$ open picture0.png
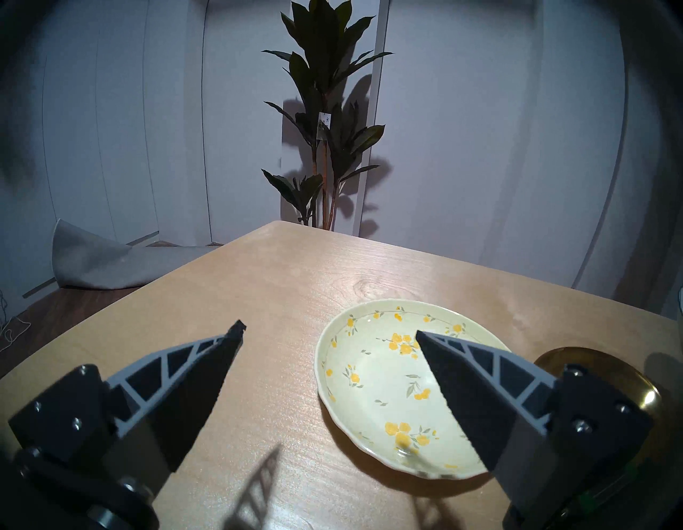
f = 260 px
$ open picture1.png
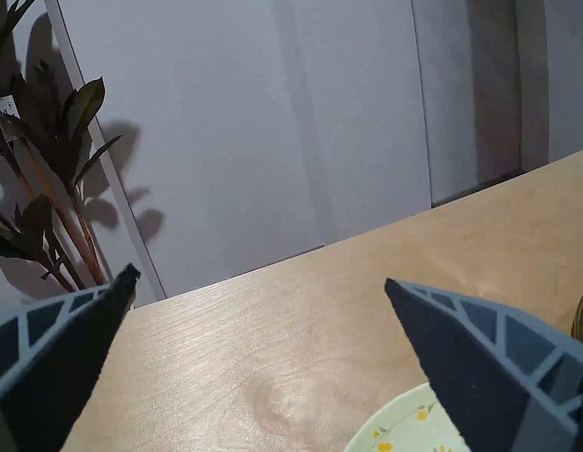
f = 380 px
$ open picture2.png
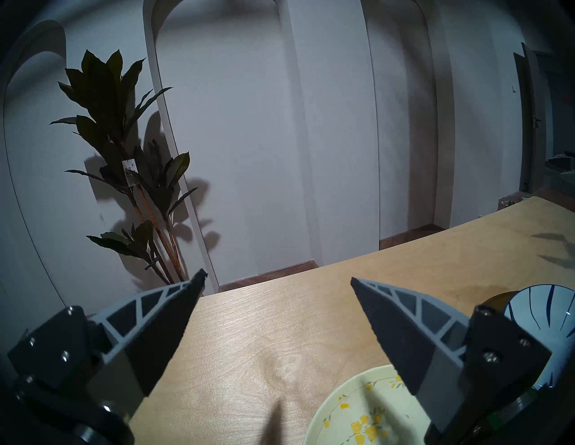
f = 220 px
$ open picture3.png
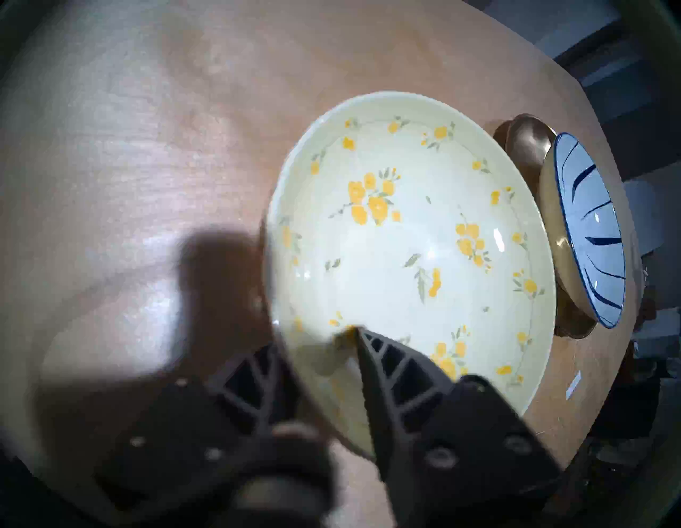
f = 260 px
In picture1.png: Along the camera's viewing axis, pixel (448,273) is 37.6 centimetres out.
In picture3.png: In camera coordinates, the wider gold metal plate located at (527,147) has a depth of 23.7 centimetres.
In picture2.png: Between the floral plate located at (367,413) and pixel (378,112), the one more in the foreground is the floral plate located at (367,413).
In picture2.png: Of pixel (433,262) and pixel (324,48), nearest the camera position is pixel (433,262).
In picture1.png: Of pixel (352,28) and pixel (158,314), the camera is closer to pixel (158,314).
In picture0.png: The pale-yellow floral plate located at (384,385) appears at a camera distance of 21.8 centimetres.
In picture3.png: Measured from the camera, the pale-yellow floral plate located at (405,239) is 13.5 centimetres away.
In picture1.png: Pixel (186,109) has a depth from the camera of 142.0 centimetres.
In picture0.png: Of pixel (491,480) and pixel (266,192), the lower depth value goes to pixel (491,480).
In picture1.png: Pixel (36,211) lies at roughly 89.3 centimetres from the camera.
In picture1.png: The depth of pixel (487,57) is 178.1 centimetres.
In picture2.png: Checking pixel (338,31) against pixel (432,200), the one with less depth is pixel (338,31).
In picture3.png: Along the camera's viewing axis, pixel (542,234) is 14.9 centimetres out.
